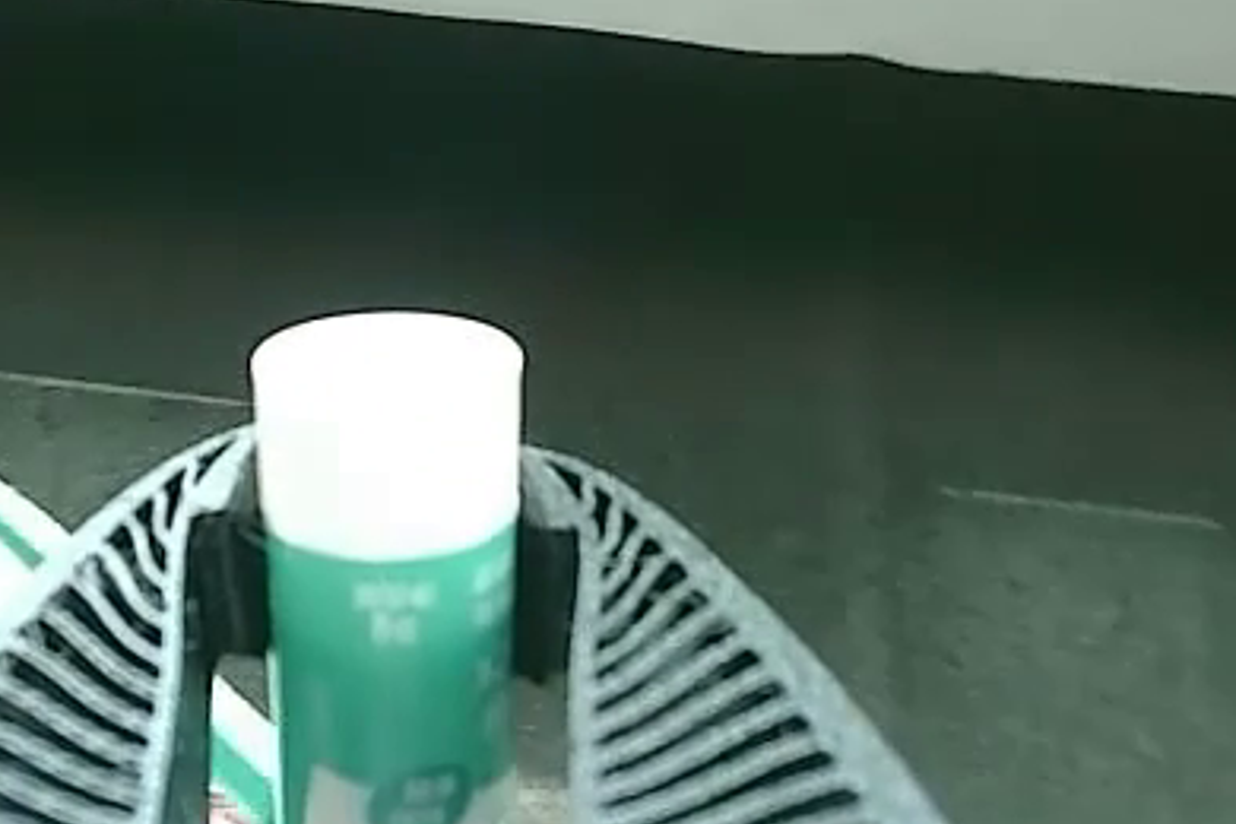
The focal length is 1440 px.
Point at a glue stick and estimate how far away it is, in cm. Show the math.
Position in the image: (394, 714)
Edge pixels: (270, 670), (511, 670)
Span in pixels = 511 - 270 = 241 px
Physical span ≈ 2.0 cm
Depth = focal length × physical span / span in pixels = 1440 × 2.0 / 241 = 12.0 cm
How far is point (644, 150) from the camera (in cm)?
50.3
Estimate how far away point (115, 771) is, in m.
0.09
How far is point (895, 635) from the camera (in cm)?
40.3
